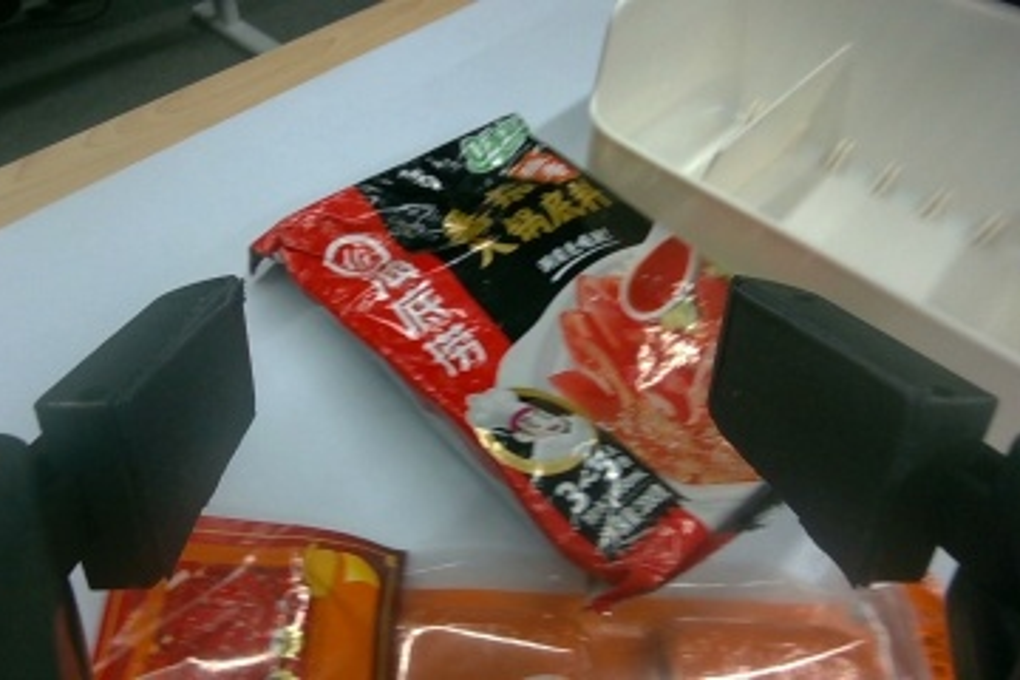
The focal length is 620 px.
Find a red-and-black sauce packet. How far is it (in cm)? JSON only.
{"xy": [525, 341], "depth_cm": 22.1}
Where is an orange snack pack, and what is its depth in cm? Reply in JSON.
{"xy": [636, 644], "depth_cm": 17.7}
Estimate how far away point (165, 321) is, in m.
0.08
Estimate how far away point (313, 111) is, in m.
0.35
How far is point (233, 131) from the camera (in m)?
0.34
